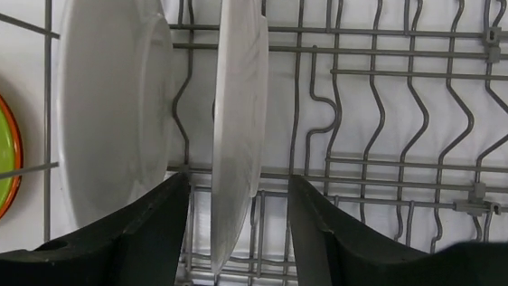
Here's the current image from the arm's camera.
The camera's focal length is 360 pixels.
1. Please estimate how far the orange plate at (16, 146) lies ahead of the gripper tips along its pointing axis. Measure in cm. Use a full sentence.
Along where the gripper points, the separation between its tips and the orange plate at (16, 146) is 10.2 cm.
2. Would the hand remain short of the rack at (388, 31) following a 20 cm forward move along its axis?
No
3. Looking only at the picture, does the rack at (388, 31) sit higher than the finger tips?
Yes.
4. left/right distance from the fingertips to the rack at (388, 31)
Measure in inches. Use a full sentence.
The left-right offset of the rack at (388, 31) with respect to the end effector is 4.4 in right.
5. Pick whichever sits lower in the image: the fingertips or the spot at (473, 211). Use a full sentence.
In the image, the spot at (473, 211) appears lower than the fingertips.
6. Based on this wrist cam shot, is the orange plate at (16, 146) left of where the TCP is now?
Yes
